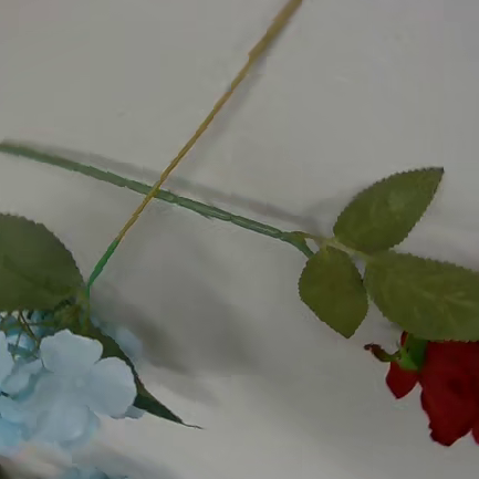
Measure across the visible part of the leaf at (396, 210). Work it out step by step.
Real size ≈ 2.9 cm
Edges: (371, 185), (412, 226)
Apparent size = √((412 − 371)² + (226 − 185)²) = 58 px
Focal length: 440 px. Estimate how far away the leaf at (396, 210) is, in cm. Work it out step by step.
Distance = focal length × real size ÷ apparent size = 440 × 2.9 ÷ 58 = 22.0 cm
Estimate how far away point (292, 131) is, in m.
0.22
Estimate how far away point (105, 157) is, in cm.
25.8
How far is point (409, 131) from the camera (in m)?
0.20
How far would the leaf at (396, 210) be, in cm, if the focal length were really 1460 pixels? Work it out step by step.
Distance = focal length × real size ÷ apparent size = 1460 × 2.9 ÷ 58 = 73.0 cm
